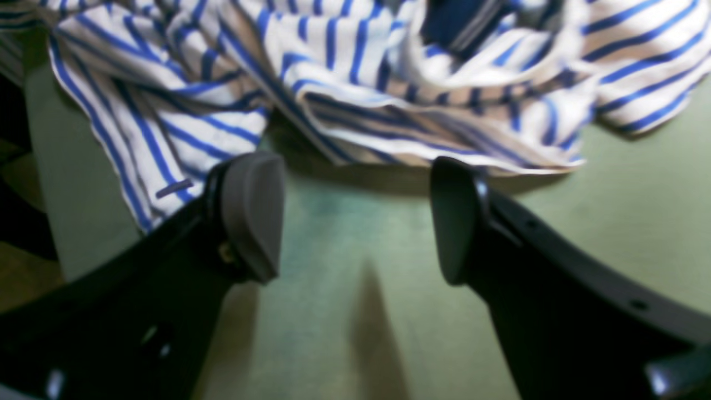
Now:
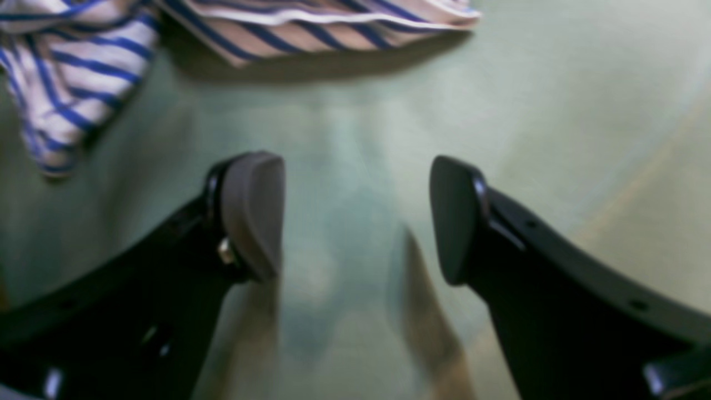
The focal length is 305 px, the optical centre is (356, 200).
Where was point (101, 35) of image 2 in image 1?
[218, 118]
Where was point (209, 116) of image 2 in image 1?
[310, 213]
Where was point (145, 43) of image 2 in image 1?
[258, 133]
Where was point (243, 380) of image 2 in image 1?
out of view
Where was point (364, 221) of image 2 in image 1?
[452, 351]
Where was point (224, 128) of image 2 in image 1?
[323, 228]
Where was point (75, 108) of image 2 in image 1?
[190, 189]
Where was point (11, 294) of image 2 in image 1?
hidden
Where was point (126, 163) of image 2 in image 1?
hidden
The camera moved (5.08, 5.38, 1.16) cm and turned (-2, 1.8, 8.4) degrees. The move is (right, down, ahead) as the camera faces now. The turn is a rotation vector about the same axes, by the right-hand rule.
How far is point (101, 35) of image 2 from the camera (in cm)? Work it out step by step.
Match in image 1: (218, 118)
Lens distortion: small
Corrected for the turn = (218, 118) rotated by (2, -1.8, -8.4) degrees = (193, 128)
Parallax in y = 128 - 35 = 93 px
Pixels from centre = 128 - 200 = -72 px
Depth = (focal length * move down - pixels from centre * move ahead) / parallax = (305 * 5.38 - (-72) * 1.16) / 93 = (1640.9 - (-83.52)) / 93 = 1724.42 / 93 = 18.5 cm
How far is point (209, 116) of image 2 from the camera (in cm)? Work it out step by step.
Match in image 1: (310, 213)
Lens distortion: small
Corrected for the turn = (310, 213) rotated by (2, -1.8, -8.4) degrees = (302, 210)
Parallax in y = 210 - 116 = 94 px
Pixels from centre = 210 - 200 = 10 px
Depth = (focal length * move down - pixels from centre * move ahead) / parallax = (305 * 5.38 - 10 * 1.16) / 94 = (1640.9 - 11.6) / 94 = 1629.3 / 94 = 17.3 cm
